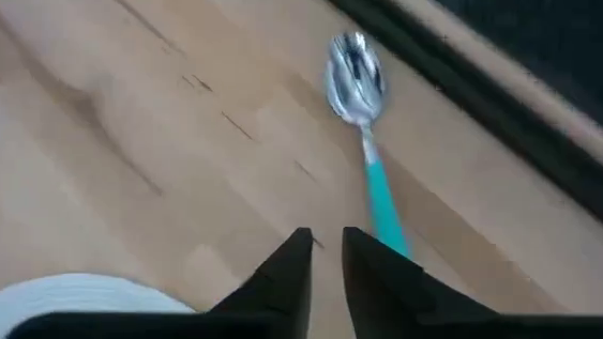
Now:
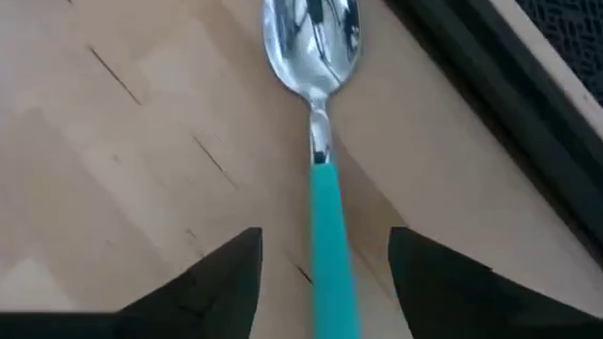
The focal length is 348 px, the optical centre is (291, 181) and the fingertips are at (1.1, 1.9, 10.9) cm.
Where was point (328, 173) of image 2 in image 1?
[378, 170]
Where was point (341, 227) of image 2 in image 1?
[391, 200]
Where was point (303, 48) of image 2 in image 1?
[352, 97]
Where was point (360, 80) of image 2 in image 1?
[390, 111]
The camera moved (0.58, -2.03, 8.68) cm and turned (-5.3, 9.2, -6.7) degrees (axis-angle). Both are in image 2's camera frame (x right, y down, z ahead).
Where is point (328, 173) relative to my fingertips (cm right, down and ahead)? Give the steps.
Same point in image 1: (378, 170)
Lens distortion: small
Corrected for the turn = (378, 170) rotated by (5.3, -9.2, 6.7) degrees = (323, 145)
Disparity in y = 145 - 173 = -28 px
Pixels from centre = 145 - 181 = -36 px
Depth = (focal length * move down - pixels from centre * move ahead) / disparity = (348 * (-2.03) - (-36) * 8.68) / (-28) = (-706.44 - (-312.48)) / (-28) = -393.96 / (-28) = 14.1 cm
Right of the camera = (x - centre x) * depth / focal length = (328 - 291) * 14.1 / 348 = 1.5 cm
Down from the camera = (y - centre y) * depth / focal length = (173 - 181) * 14.1 / 348 = -0.3 cm
Offset = (right, down, depth) - fingertips = (1.5, -0.3, 14.1) - (1.1, 1.9, 10.9) = (0.4, -2.2, 3.2) cm
Would the fingertips close on that exact spot? no
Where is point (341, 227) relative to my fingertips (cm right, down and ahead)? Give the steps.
Same point in image 1: (391, 200)
Lens distortion: small
Corrected for the turn = (391, 200) rotated by (5.3, -9.2, 6.7) degrees = (332, 176)
Disparity in y = 176 - 227 = -51 px
Pixels from centre = 176 - 181 = -5 px
Depth = (focal length * move down - pixels from centre * move ahead) / disparity = (348 * (-2.03) - (-5) * 8.68) / (-51) = (-706.44 - (-43.4)) / (-51) = -663.04 / (-51) = 13.0 cm
Right of the camera = (x - centre x) * depth / focal length = (341 - 291) * 13.0 / 348 = 1.9 cm
Down from the camera = (y - centre y) * depth / focal length = (227 - 181) * 13.0 / 348 = 1.7 cm
Offset = (right, down, depth) - fingertips = (1.9, 1.7, 13.0) - (1.1, 1.9, 10.9) = (0.8, -0.2, 2.1) cm
Would the fingertips close on that exact spot? no
